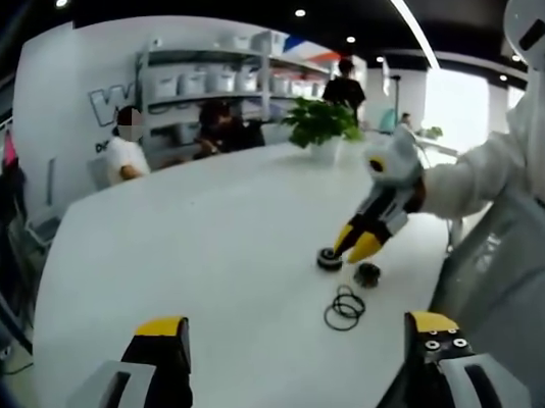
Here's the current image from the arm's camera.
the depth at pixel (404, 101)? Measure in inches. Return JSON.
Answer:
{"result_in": 159.6}
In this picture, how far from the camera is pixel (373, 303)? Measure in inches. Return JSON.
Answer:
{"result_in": 9.7}
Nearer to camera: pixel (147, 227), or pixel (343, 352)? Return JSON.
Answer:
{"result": "pixel (343, 352)"}
